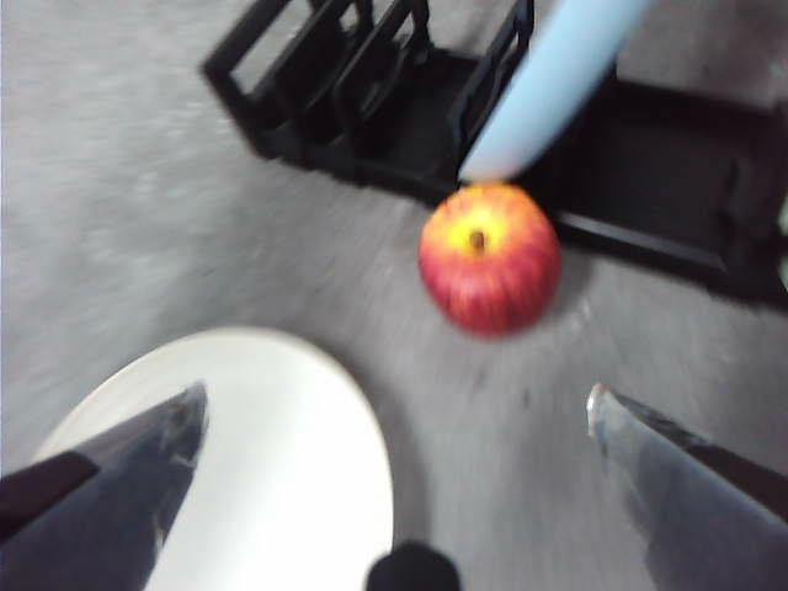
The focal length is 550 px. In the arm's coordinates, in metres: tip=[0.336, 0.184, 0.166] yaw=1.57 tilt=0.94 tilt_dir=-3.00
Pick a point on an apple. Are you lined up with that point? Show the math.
Apple: at (489, 256)
Going straight down, the gripper lands at: (459, 517)
Error right in the image ≈ 0.024 m
Error up in the image ≈ 0.097 m
Image right, in the arm's axes = (cos(yaw), sin(yaw)) = (cos(1.57), sin(1.57)) = (0.001, 1.000)
Image up, in the arm's axes = (-sin(yaw), cos(yaw)) = (-1.000, 0.001)
Move = error right × image right + error up × image up = 0.024 × (0.001, 1.000) + 0.097 × (-1.000, 0.001) = (-0.097, 0.024) m
Target = tip + move = (0.336, 0.184) + (-0.097, 0.024) = (0.239, 0.208) m
Length of the move = √((-0.097)² + 0.024²) = 0.100 m
Lined up (within 0.02 m)? 0.100 ≥ 0.02, so no
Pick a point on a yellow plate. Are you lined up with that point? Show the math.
Yellow plate: at (233, 457)
Going straight down, the gripper lands at: (459, 517)
Error right in the image ≈ -0.120 m
Error up in the image ≈ 0.033 m
Image right, in the arm's axes = (cos(yaw), sin(yaw)) = (cos(1.57), sin(1.57)) = (0.001, 1.000)
Image up, in the arm's axes = (-sin(yaw), cos(yaw)) = (-1.000, 0.001)
Move = error right × image right + error up × image up = -0.120 × (0.001, 1.000) + 0.033 × (-1.000, 0.001) = (-0.033, -0.120) m
Target = tip + move = (0.336, 0.184) + (-0.033, -0.120) = (0.303, 0.064) m
Length of the move = √((-0.033)² + (-0.120)²) = 0.124 m
Lined up (within 0.02 m)? 0.124 ≥ 0.02, so no
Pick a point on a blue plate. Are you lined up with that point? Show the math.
Blue plate: at (554, 74)
Going straight down, the gripper lands at: (459, 517)
Error right in the image ≈ 0.050 m
Error up in the image ≈ 0.116 m
Image right, in the arm's axes = (cos(yaw), sin(yaw)) = (cos(1.57), sin(1.57)) = (0.001, 1.000)
Image up, in the arm's axes = (-sin(yaw), cos(yaw)) = (-1.000, 0.001)
Move = error right × image right + error up × image up = 0.050 × (0.001, 1.000) + 0.116 × (-1.000, 0.001) = (-0.116, 0.050) m
Target = tip + move = (0.336, 0.184) + (-0.116, 0.050) = (0.220, 0.234) m
Length of the move = √((-0.116)² + 0.050²) = 0.126 m
Lined up (within 0.02 m)? 0.126 ≥ 0.02, so no
